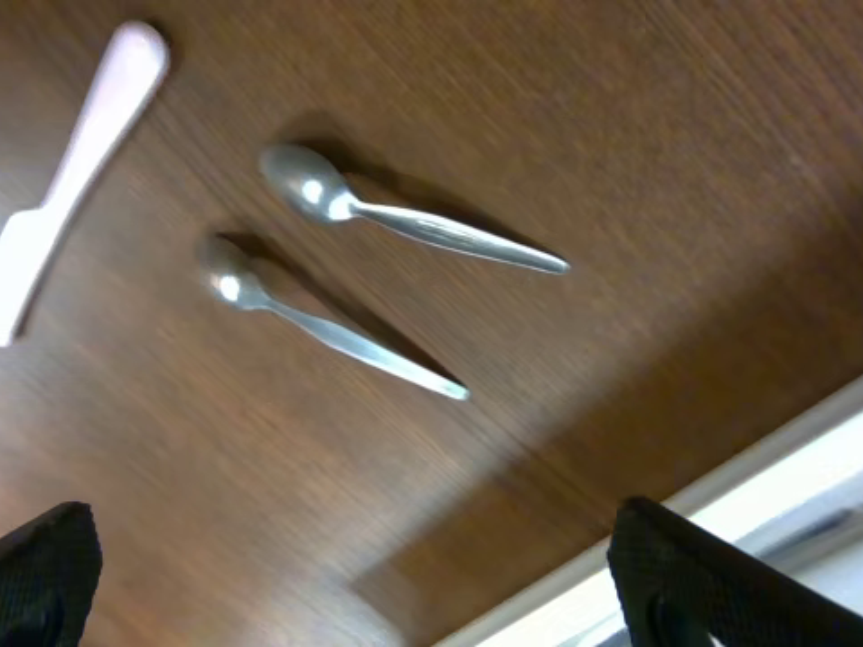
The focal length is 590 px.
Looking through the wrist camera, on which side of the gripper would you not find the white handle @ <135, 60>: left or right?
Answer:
Right
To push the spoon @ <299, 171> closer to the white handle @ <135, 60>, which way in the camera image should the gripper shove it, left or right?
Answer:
Left
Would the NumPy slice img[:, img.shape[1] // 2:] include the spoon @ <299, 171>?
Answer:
No
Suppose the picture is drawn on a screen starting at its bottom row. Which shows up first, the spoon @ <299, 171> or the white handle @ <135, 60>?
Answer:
The spoon
